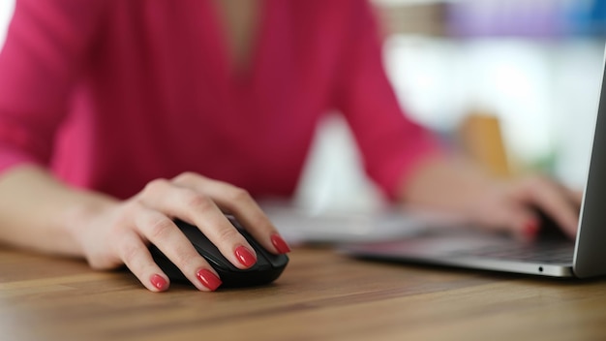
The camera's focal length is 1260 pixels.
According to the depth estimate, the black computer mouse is 777 millimeters from the camera.
